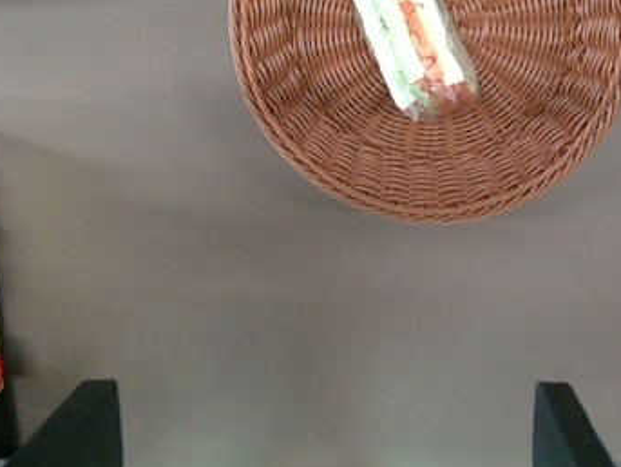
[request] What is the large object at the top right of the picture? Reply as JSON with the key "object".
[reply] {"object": "basket"}
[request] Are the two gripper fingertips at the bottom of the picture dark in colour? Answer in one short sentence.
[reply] Yes, both fingertips are dark.
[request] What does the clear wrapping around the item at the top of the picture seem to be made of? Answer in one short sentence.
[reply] It seems to be made of clear plastic.
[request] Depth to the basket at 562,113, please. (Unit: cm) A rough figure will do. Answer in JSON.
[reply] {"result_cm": 51}
